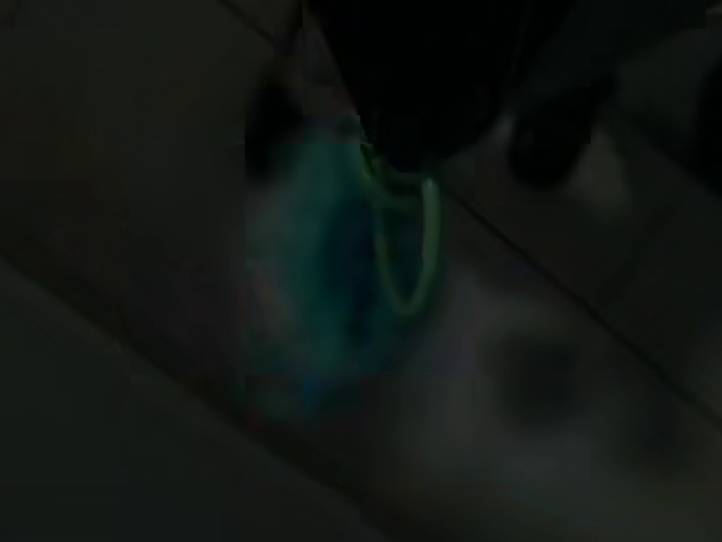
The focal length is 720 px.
So how far away from us is the spot at pixel column 634, row 335 in this picture?

65.9 centimetres

So how far away from us is the spot at pixel column 618, row 164 in this picture?

62.9 centimetres

So how far away from us is the spot at pixel column 478, row 234 in this picture?

62.8 centimetres

So how far away from us is the spot at pixel column 550, row 339 in this picture?

64.8 centimetres

